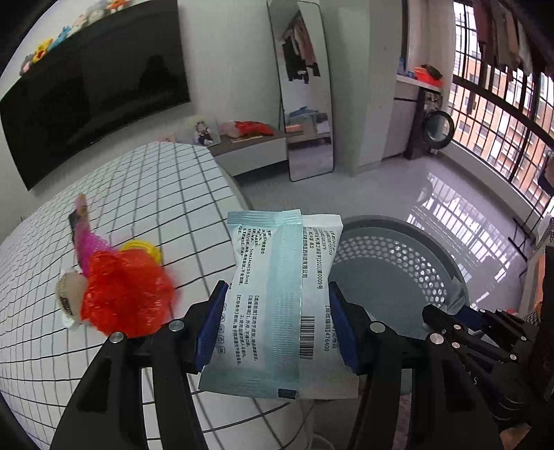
Prompt: How much extra distance from the camera does the spot at 257,177 have compared with the spot at 231,58?
Response: Roughly 65.1 cm farther from the camera.

Prompt: The spot at 309,350 or the spot at 204,167: which one is farther away from the camera?
Response: The spot at 204,167 is deeper.

Prompt: Distance of the spot at 316,85 from the lens?
Response: Somewhere near 124.7 cm.

